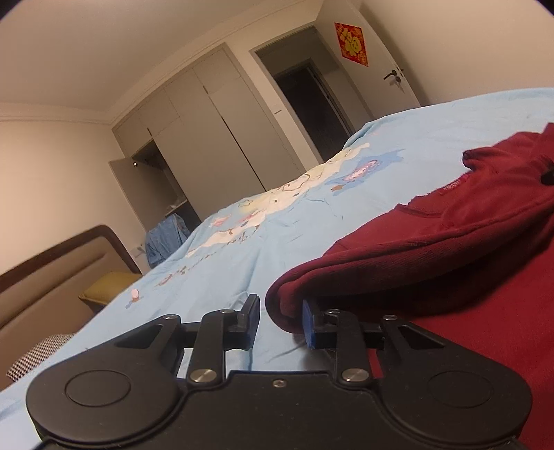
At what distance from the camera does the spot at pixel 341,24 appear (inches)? About 71.4 inches
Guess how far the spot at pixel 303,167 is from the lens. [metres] About 2.723 metres
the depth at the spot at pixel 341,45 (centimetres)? About 209.5 centimetres
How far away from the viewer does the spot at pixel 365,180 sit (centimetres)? About 57.9 centimetres
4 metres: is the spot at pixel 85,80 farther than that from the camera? No
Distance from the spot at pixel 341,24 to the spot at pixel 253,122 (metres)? About 1.429 metres
